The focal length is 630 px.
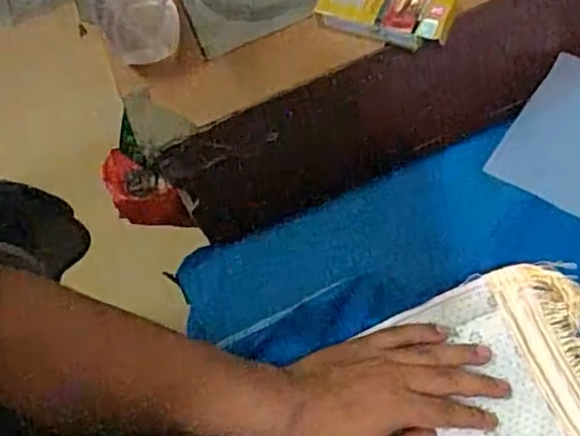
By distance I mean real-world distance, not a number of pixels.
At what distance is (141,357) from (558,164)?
0.392 metres

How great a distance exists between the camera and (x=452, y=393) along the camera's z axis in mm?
464

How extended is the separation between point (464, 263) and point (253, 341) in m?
0.187

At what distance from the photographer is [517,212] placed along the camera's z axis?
0.534m

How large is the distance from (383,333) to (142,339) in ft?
0.614

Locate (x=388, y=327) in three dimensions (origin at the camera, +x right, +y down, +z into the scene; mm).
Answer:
(78, 87, 498)

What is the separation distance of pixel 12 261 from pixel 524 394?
0.365 meters

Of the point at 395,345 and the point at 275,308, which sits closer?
the point at 395,345

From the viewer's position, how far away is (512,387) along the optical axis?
0.475 m

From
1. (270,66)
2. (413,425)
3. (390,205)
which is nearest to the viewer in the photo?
(413,425)

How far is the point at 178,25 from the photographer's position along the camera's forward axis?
53.4cm

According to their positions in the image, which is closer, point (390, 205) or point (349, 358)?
point (349, 358)

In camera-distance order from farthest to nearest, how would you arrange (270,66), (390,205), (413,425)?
(390,205) → (270,66) → (413,425)

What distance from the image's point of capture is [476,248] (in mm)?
518

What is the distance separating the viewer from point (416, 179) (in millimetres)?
570

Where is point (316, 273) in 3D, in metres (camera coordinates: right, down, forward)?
(0.024, 0.049, 0.552)

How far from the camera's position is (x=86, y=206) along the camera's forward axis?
85.9 cm

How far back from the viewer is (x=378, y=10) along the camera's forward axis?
47.5cm

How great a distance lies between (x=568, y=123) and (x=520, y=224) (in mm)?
116

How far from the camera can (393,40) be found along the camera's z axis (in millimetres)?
474

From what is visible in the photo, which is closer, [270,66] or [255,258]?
[270,66]

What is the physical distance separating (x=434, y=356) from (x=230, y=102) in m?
0.252

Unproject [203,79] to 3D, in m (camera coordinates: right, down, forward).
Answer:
(-0.070, -0.112, 0.514)
